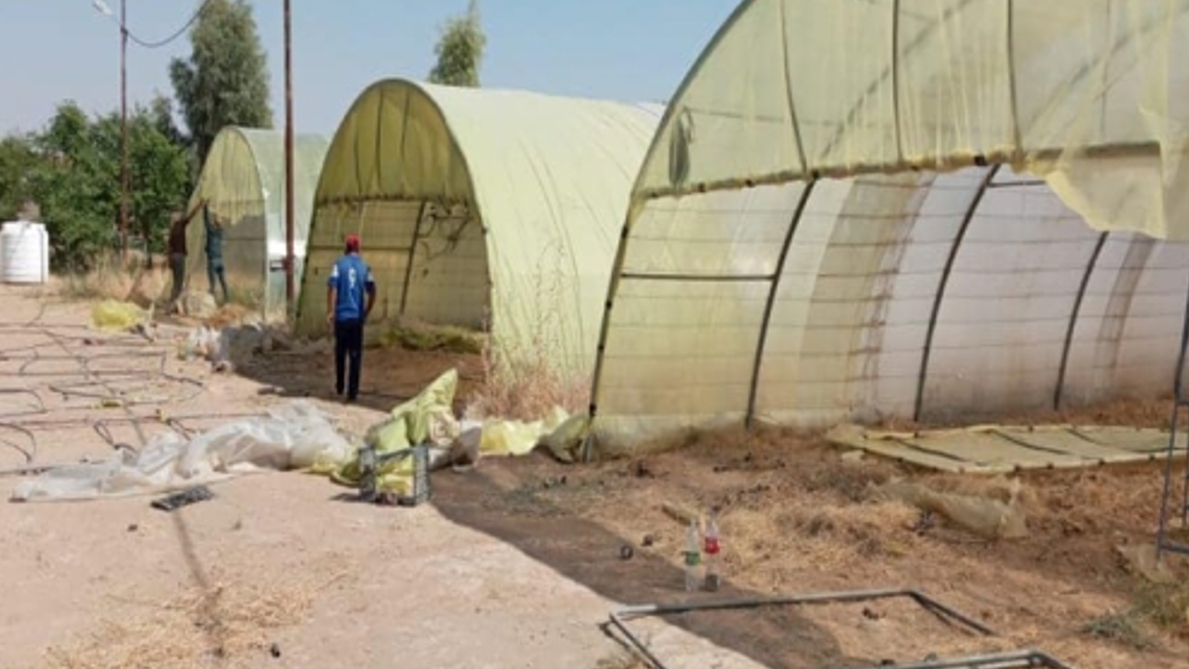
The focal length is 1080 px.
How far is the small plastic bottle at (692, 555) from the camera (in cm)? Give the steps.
Opposite edges: (694, 519), (696, 592)
True size ~ 38.6 cm
Apparent size = sqrt((696 - 694)**2 + (592 - 519)**2) = 73 px
Distance from the camera = focal length * true size / apparent size = 1080 * 38.6 / 73 = 571.1 cm
